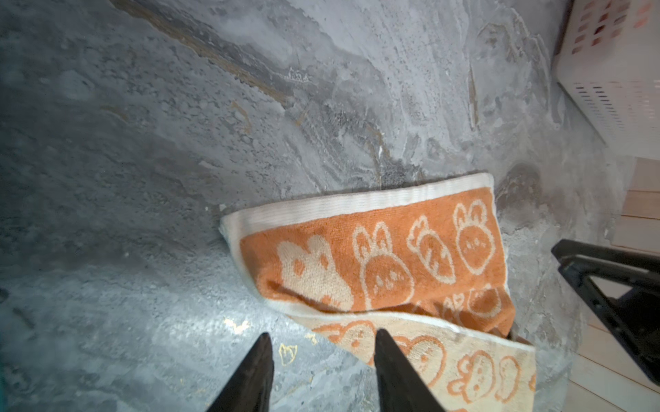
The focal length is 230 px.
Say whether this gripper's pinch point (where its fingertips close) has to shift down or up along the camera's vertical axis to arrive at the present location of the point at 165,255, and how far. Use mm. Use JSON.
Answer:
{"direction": "up", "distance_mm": 31}

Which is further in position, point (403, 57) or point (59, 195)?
point (403, 57)

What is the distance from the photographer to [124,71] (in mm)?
97

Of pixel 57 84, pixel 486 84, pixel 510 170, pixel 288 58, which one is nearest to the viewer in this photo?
pixel 57 84

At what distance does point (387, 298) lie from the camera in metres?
0.170

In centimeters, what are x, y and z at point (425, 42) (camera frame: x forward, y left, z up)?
(17.0, -7.5, 11.7)

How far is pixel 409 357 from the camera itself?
191 mm

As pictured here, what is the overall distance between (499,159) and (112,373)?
33.7cm

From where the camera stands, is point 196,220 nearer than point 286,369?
Yes

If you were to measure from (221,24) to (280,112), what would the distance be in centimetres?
4.4

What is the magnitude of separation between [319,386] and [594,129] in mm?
503

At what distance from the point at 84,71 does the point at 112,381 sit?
0.432 feet

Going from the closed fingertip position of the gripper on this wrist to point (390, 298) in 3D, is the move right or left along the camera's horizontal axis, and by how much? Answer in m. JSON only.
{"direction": "right", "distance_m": 0.050}

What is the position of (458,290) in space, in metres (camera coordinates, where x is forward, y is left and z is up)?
(0.209, -0.121, -0.067)

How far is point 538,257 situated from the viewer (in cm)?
32.3

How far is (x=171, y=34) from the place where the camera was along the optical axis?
103 millimetres

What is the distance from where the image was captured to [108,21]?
9.3cm

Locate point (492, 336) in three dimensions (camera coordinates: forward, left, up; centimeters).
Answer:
(23.4, -17.1, -11.9)

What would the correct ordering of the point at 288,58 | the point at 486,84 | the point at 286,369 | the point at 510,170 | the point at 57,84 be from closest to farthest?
the point at 57,84 → the point at 288,58 → the point at 286,369 → the point at 486,84 → the point at 510,170

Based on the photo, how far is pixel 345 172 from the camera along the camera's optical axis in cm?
15.5

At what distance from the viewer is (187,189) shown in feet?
0.375

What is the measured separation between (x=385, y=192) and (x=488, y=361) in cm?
21.2

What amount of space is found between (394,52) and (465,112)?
0.300 ft

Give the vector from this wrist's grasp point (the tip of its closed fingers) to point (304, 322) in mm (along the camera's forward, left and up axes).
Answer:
(52, 12, -15)

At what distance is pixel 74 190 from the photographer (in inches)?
3.76

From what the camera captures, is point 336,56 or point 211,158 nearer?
point 211,158

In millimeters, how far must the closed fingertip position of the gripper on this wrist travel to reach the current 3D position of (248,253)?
61
